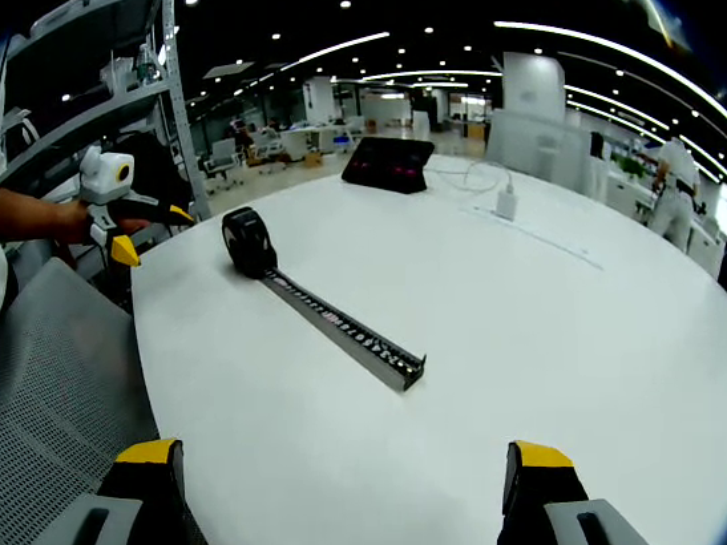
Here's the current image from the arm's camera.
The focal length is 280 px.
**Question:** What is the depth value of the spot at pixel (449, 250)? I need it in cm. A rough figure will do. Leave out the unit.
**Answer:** 37

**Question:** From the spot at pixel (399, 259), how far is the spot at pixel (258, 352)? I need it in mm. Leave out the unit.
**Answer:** 205

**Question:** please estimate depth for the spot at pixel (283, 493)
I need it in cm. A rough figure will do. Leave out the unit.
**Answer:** 13

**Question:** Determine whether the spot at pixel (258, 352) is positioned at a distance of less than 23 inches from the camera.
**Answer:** Yep.

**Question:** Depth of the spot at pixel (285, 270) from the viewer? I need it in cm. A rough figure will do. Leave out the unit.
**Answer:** 36

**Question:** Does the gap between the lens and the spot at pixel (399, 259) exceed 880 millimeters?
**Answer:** Nope.

